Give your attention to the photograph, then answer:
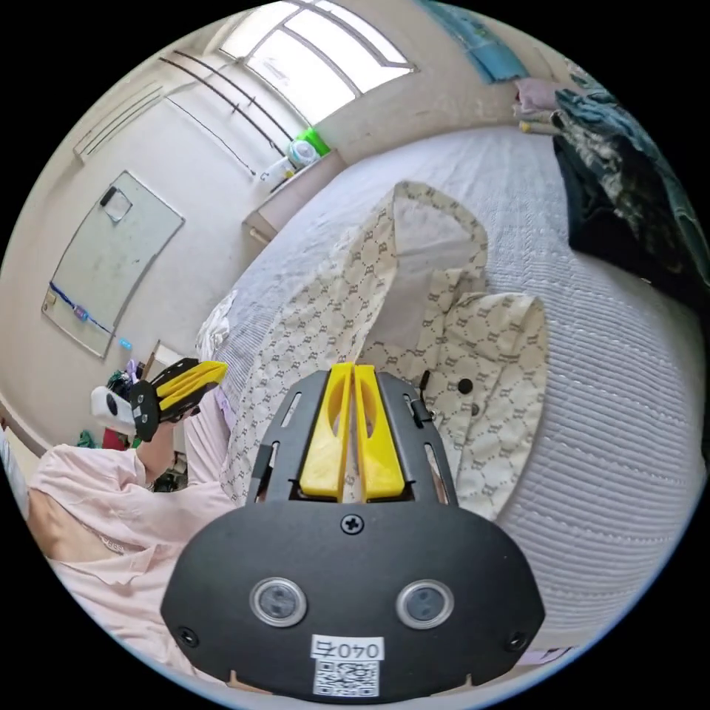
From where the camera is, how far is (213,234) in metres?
1.24

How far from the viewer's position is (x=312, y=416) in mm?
81

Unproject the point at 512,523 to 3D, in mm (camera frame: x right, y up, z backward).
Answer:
(138, -141, -119)

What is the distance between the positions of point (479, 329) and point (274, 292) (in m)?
0.65

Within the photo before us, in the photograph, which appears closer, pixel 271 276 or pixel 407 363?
pixel 407 363

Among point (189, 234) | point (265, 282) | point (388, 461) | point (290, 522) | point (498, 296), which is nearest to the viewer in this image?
point (290, 522)

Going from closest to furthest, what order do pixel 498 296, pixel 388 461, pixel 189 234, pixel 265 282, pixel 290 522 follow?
1. pixel 290 522
2. pixel 388 461
3. pixel 498 296
4. pixel 265 282
5. pixel 189 234

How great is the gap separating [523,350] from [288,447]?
0.20 m

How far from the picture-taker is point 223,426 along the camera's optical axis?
22.63 inches

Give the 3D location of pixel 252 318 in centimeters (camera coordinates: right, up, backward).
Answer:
(-35.2, 15.6, -64.7)

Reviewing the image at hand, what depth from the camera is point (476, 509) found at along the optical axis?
0.472ft

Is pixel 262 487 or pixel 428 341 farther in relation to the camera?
pixel 428 341

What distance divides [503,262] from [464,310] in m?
0.15

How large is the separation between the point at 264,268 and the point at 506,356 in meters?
1.07

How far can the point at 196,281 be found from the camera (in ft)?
4.20

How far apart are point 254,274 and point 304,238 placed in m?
0.37

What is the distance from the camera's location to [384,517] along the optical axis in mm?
45

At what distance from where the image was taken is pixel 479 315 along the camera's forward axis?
0.18 m

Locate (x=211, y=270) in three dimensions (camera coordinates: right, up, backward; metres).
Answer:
(-1.164, 0.754, -1.334)

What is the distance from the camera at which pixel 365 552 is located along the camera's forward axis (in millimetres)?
38

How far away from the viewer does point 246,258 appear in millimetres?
1476

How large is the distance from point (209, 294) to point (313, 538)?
1883 millimetres

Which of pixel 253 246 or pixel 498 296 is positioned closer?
pixel 498 296
